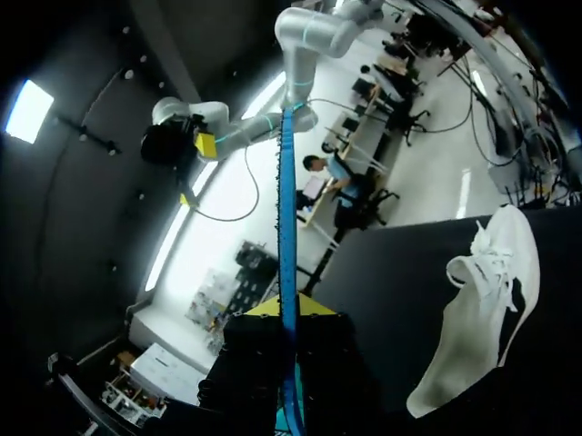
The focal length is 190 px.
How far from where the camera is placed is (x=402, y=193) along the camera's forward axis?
2002 mm

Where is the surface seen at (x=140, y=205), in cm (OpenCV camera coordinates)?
(-255.2, -29.2, 250.5)

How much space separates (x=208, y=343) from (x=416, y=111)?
5669 mm

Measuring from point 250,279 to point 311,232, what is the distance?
1.261m

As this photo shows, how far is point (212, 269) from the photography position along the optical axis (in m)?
3.062

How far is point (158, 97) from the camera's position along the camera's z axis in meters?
1.675

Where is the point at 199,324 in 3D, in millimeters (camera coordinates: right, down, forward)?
(-1734, 1924, 2961)

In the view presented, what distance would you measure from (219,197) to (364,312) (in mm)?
3154

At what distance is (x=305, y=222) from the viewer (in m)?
2.795

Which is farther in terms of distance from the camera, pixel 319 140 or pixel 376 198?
pixel 319 140

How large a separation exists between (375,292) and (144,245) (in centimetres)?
370.6

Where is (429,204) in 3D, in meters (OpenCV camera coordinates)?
(1.254, -0.165, 1.413)

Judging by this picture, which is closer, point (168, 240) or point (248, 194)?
point (168, 240)

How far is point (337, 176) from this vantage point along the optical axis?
2090 millimetres

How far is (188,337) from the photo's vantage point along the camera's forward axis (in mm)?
2813

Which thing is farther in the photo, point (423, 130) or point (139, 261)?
point (139, 261)

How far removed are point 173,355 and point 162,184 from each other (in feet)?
9.880

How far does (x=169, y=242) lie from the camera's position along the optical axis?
8.738 feet

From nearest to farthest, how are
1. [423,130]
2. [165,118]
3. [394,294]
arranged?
[165,118], [394,294], [423,130]

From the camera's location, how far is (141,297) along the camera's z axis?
263.4cm

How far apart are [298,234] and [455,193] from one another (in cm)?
243.3

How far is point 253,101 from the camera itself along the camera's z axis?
2.729 meters

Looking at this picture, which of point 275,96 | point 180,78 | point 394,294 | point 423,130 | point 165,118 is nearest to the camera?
point 165,118
